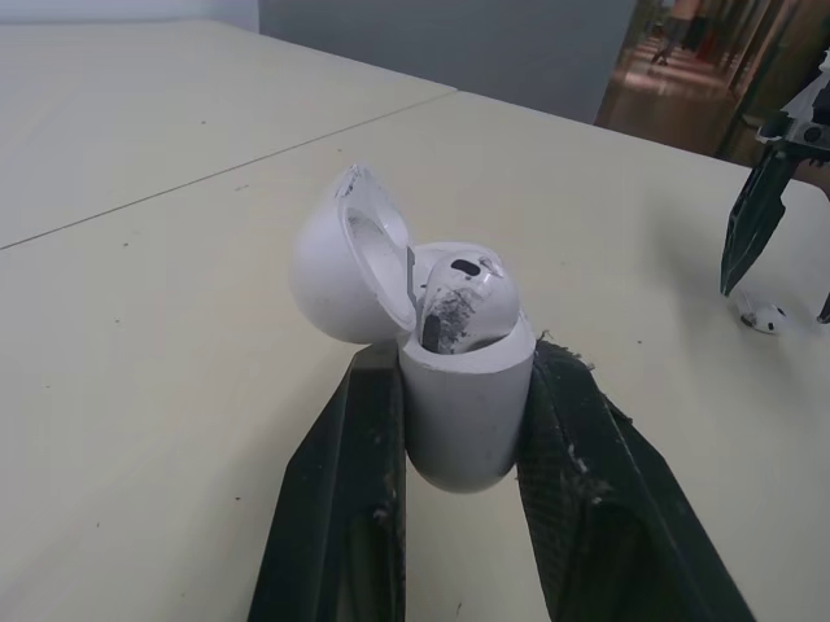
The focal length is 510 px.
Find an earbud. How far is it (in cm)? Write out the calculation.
Position in the image: (471, 307)
Endpoints: (423, 301), (518, 301)
Size in the image = 518 - 423 = 95 px
Real size ~ 1.4 cm
Depth = focal length * real size / size in the image = 510 * 1.4 / 95 = 7.5 cm
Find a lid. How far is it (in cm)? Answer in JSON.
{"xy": [353, 255], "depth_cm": 6.9}
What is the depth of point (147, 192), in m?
0.279
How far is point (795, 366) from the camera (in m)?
0.238
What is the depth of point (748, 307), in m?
0.274
